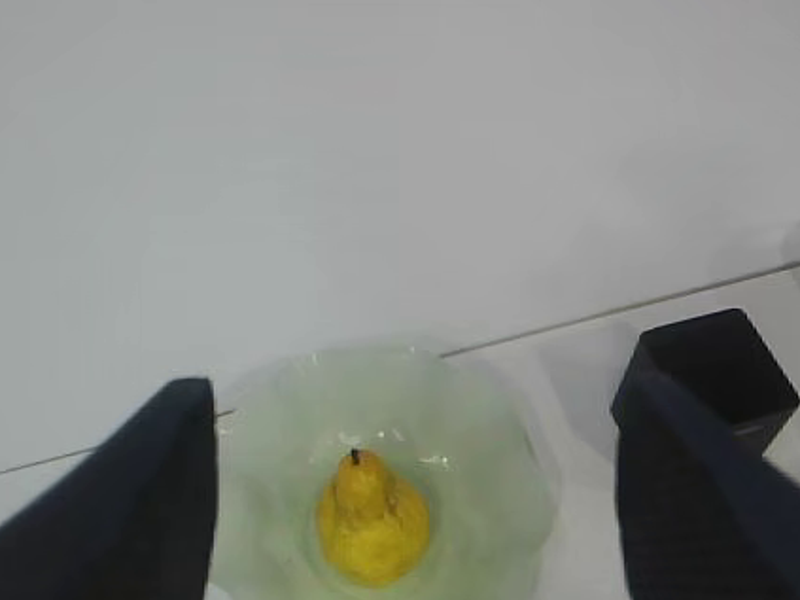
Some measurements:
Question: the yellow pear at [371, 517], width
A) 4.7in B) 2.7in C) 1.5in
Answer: B)

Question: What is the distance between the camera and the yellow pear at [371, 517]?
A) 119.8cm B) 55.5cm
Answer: B)

